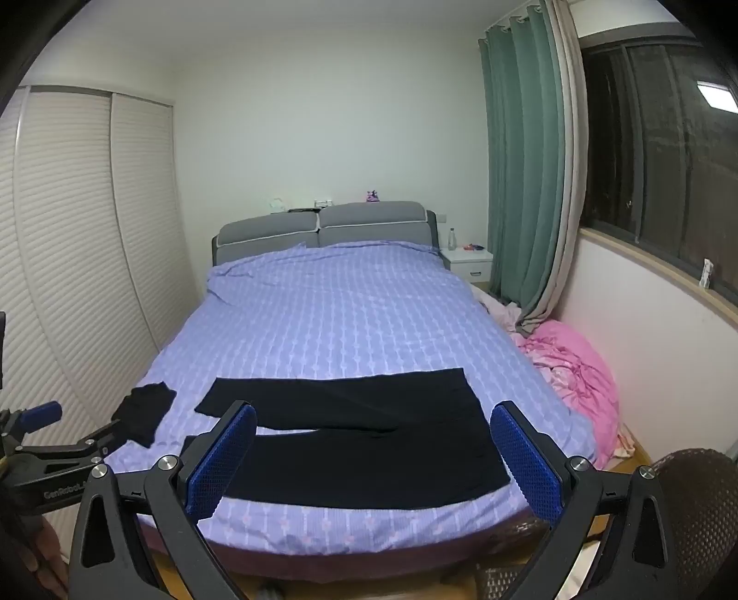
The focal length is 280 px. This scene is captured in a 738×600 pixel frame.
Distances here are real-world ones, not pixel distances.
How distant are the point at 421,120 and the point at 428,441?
7.940ft

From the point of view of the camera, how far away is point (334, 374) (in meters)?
0.943

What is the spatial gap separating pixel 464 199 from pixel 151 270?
108.81 inches

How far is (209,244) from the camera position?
7.735 feet

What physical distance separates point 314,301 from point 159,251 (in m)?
1.630

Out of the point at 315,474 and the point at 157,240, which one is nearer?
the point at 315,474

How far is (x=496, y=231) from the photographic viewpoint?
220.3 centimetres

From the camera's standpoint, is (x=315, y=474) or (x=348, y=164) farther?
(x=348, y=164)

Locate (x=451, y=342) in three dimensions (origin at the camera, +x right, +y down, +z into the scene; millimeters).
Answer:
(300, 101, 1082)

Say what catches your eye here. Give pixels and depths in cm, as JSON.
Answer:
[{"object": "pants", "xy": [360, 443], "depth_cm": 68.6}]

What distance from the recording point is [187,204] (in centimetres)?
215.1

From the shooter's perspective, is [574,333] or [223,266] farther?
[223,266]

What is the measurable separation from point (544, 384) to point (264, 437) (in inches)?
35.16

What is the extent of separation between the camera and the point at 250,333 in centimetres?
120.5

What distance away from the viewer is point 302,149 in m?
2.081

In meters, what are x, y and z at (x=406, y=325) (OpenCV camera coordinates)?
(0.135, 0.041, 1.215)

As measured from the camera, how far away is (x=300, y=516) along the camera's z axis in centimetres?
51.2

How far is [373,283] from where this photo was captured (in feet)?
5.347
